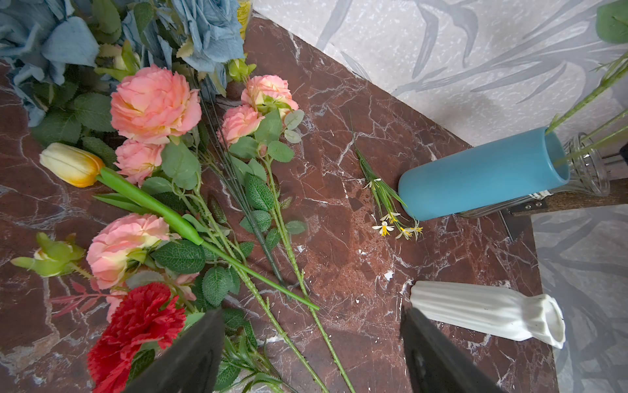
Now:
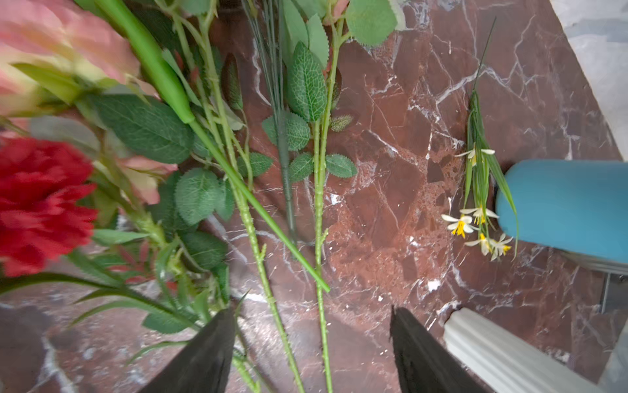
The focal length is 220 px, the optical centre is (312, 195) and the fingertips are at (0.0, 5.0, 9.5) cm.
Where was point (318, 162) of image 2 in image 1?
[281, 231]
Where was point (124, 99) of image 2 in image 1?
[165, 247]
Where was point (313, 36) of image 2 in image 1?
[254, 168]
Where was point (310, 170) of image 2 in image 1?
[278, 237]
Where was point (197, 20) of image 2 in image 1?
[193, 190]
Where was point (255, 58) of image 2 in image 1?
[224, 189]
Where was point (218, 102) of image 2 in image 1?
[214, 225]
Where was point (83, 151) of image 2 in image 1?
[161, 283]
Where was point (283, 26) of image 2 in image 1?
[235, 168]
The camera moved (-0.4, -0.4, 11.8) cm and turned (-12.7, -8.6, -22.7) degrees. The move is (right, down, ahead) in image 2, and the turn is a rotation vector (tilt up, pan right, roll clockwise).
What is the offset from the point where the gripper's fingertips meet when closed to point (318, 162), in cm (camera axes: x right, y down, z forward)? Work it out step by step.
In image 1: (281, 231)
Lens distortion: small, but non-square pixels can throw off triangulation
Depth by eye ≈ 19.5 cm
Right of the camera ≈ 0.5 cm
Down from the camera ≈ -2.7 cm
From the fingertips = (right, down, depth) - fingertips = (0.5, -2.7, 19.5) - (0.0, 5.0, 9.5) = (0.5, -7.7, 10.0) cm
Would the fingertips close on that exact spot? no
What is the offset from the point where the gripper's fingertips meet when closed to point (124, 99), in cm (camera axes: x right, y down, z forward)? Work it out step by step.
In image 1: (165, 247)
Lens distortion: small
Without the rotation = (165, 247) rotated by (12.7, 8.6, 22.7) degrees = (209, 147)
Parallax in x = 209 - 124 = 85 px
Pixels from centre = 209 - 312 = -103 px
Depth = (focal length × move right - pixels from centre × move ahead) / parallax = (220 × (-0.4) - (-103) × 11.8) / 85 = (-88 - (-1215.4)) / 85 = 1127.4 / 85 = 13.3 cm
Right of the camera ≈ -11.4 cm
Down from the camera ≈ -5.4 cm
From the fingertips = (right, down, depth) - fingertips = (-11.4, -5.4, 13.3) - (0.0, 5.0, 9.5) = (-11.4, -10.4, 3.8) cm
Would the fingertips close on that exact spot? no
